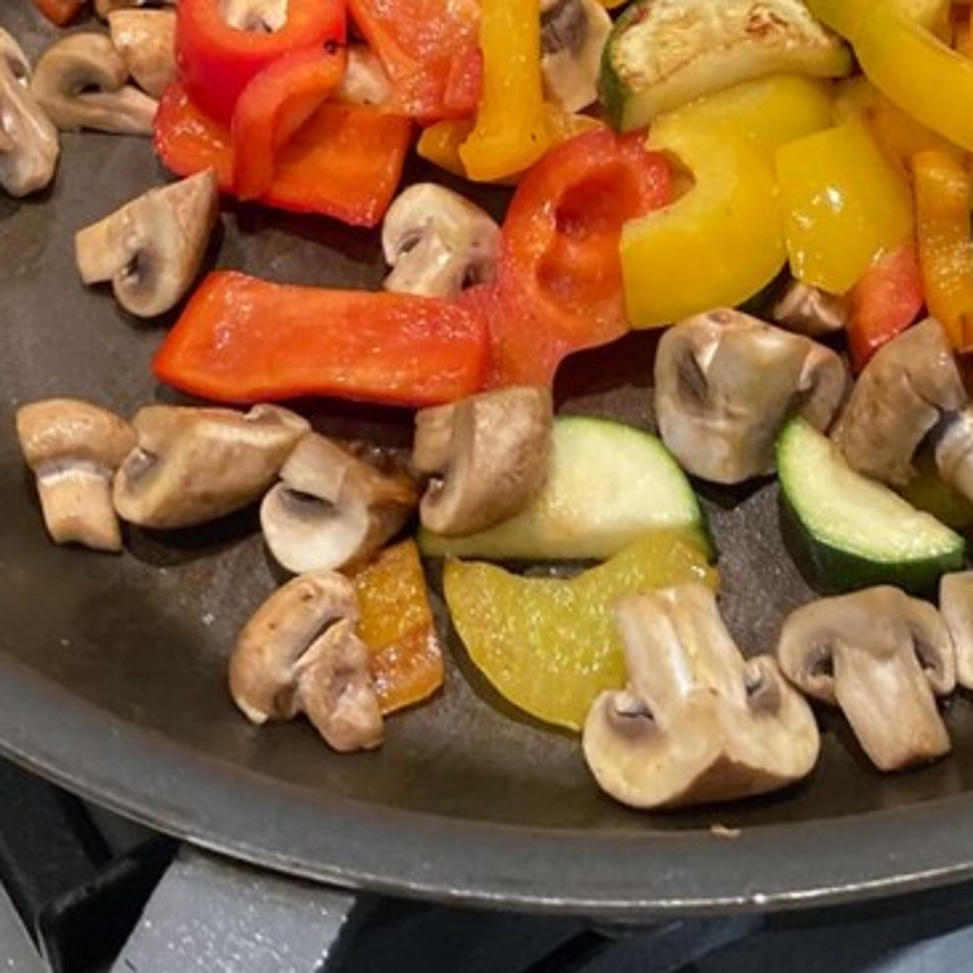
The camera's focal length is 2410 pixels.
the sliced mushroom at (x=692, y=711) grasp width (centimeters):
3.2
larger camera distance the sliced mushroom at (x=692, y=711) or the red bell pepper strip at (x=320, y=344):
red bell pepper strip
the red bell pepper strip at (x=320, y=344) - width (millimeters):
16
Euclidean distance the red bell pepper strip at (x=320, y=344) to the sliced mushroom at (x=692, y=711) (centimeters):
9.3
